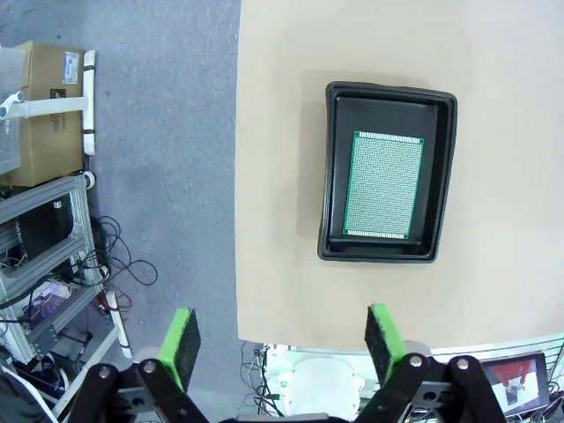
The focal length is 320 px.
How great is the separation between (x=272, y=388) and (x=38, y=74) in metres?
1.339

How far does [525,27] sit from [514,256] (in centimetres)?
30.7

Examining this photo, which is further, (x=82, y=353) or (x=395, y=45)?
(x=82, y=353)

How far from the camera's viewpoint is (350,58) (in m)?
0.305

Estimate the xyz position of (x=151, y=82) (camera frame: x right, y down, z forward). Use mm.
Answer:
(-549, -552, 1165)

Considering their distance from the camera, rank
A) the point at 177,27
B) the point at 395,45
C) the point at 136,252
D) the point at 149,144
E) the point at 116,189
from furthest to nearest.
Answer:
the point at 136,252, the point at 116,189, the point at 149,144, the point at 177,27, the point at 395,45

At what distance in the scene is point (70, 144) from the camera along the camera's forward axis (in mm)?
1172

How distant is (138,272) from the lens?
148.8 cm

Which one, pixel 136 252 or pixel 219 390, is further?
pixel 219 390

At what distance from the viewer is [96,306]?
1605mm

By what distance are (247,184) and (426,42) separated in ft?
0.863

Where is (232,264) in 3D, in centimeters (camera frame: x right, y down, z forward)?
(-22.9, 22.4, 140.5)

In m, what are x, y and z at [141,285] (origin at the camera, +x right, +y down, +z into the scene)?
(-0.738, 0.370, 1.515)

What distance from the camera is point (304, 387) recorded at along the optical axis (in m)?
0.543

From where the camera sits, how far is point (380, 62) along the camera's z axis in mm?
302

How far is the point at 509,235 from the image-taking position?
1.141 feet

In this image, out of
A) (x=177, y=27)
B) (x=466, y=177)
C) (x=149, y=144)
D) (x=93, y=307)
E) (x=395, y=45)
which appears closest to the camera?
(x=395, y=45)

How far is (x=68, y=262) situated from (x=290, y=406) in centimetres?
124.7

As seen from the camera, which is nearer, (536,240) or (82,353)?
(536,240)

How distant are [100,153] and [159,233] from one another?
478mm

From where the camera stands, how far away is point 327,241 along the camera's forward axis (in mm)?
357

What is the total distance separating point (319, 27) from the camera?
29.6cm

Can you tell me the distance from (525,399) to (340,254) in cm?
67.6
